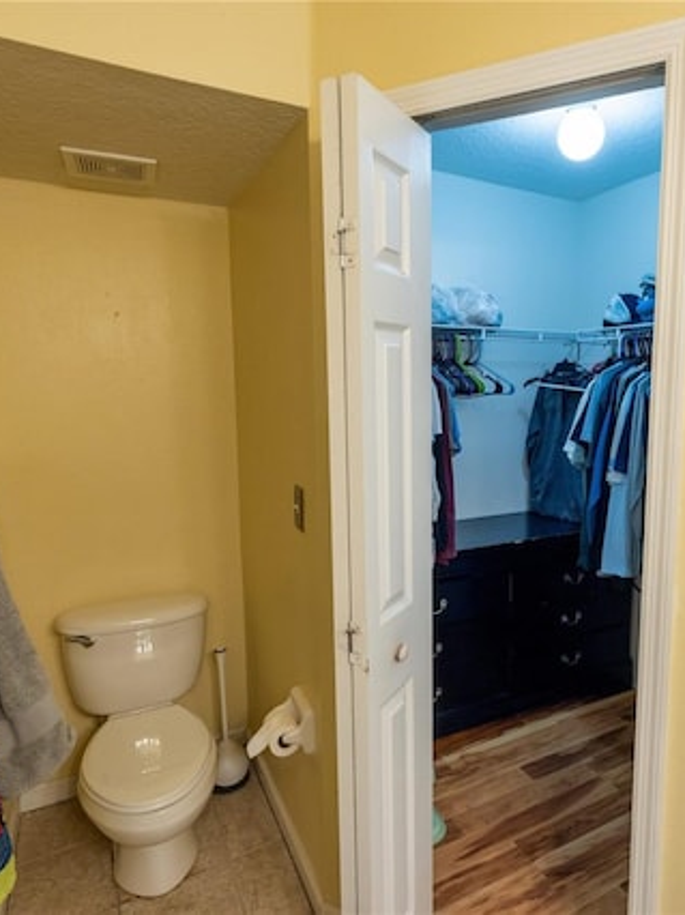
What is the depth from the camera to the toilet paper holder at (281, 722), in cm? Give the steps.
Edges: (292, 688), (292, 755)
Real span parallel to the image plane ≈ 17.5 cm
Apparent span = 755 − 688 = 67 px
Focal length ≈ 590 px
Distance = focal length × real span ÷ apparent span = 590 × 17.5 ÷ 67 = 154.1 cm
